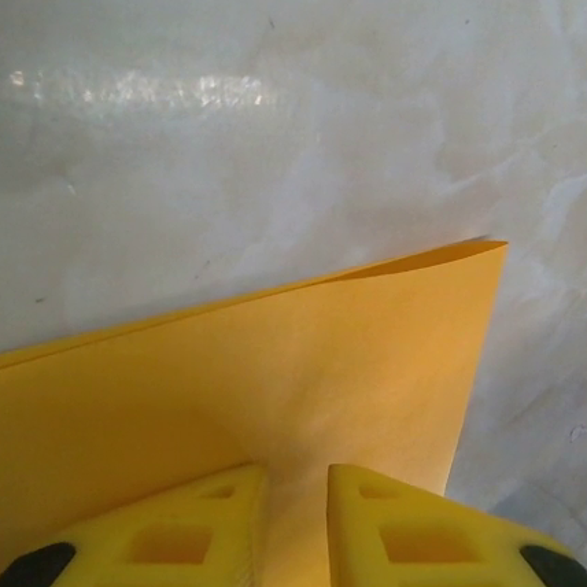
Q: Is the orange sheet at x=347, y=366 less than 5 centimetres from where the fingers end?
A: Yes
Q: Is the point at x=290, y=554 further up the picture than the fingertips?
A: No
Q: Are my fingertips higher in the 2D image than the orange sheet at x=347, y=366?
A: No
